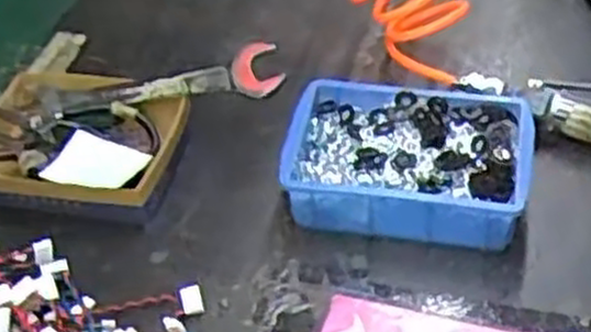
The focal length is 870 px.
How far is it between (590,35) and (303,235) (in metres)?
0.38

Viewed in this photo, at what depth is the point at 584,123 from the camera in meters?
0.76

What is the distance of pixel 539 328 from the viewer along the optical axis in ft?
2.14

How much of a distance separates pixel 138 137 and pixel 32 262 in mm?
146

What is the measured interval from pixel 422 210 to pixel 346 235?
0.07 meters

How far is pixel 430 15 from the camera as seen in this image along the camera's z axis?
2.789 ft

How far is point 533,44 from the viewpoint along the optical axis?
867 mm

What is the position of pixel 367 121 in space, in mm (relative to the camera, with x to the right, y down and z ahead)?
(63, -39, 755)

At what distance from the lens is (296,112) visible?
77.3cm

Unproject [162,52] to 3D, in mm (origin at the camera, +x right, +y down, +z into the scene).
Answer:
(-127, -108, 834)

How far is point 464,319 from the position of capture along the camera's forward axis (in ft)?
2.18

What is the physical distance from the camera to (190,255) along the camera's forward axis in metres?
0.70

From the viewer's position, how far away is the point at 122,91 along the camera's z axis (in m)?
0.76

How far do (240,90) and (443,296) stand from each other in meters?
0.25

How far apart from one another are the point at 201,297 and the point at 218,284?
0.065ft

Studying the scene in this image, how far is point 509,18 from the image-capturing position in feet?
2.97

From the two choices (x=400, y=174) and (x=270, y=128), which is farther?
(x=270, y=128)

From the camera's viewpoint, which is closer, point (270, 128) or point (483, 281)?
point (483, 281)

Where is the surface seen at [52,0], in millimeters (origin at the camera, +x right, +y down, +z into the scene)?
(-254, -173, 924)

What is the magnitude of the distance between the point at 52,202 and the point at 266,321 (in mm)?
200

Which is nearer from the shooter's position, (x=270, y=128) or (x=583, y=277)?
(x=583, y=277)
